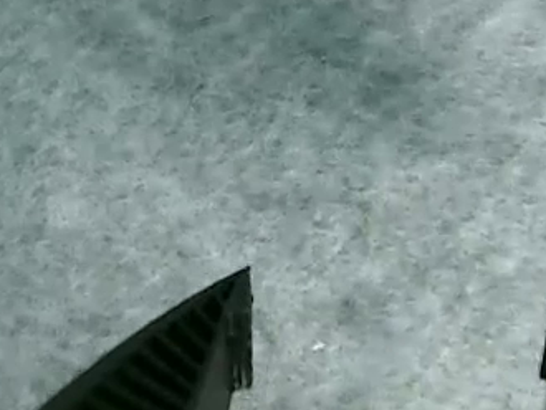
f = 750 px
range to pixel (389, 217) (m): 0.162
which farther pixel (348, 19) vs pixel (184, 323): pixel (348, 19)
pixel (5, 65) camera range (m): 0.164
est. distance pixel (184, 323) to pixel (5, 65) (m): 0.080
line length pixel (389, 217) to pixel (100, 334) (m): 0.071
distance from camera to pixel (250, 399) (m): 0.170
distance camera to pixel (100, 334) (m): 0.172
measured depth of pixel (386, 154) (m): 0.160
